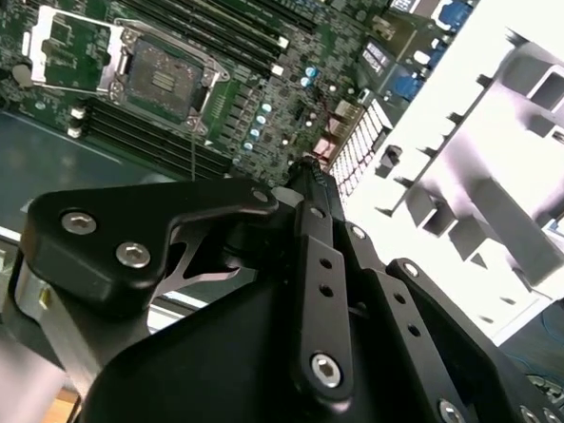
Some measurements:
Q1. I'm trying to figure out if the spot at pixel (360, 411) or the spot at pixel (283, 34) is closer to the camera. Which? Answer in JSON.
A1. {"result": "spot at pixel (360, 411)"}

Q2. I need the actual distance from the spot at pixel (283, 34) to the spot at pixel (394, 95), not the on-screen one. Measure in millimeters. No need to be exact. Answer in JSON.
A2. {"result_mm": 133}

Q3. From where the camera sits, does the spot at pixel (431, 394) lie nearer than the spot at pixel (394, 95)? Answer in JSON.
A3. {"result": true}

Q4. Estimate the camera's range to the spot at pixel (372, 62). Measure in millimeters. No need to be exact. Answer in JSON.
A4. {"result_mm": 266}

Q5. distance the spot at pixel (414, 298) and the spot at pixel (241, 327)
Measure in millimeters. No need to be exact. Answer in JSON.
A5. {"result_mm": 60}

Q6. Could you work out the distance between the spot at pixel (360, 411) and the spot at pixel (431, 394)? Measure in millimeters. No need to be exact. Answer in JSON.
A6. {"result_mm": 13}

